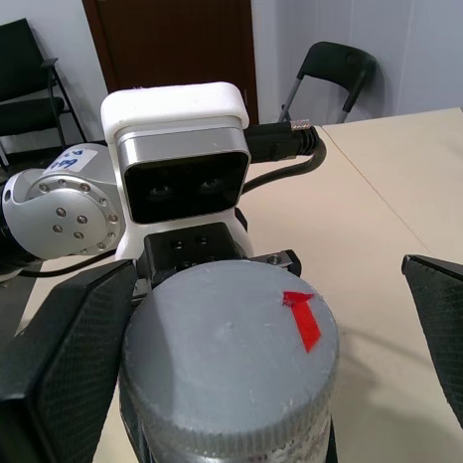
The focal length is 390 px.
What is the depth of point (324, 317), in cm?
8.7
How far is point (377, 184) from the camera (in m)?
0.506
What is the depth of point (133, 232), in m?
0.160
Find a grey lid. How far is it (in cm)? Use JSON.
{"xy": [223, 380], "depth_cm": 7.5}
